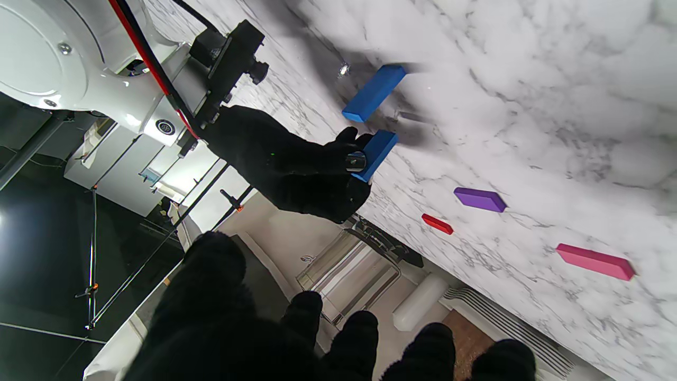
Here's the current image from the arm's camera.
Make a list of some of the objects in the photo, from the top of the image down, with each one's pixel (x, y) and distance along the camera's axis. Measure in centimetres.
1. purple block: [490, 200], 23.7 cm
2. red block: [444, 227], 39.0 cm
3. pink block: [618, 268], 19.4 cm

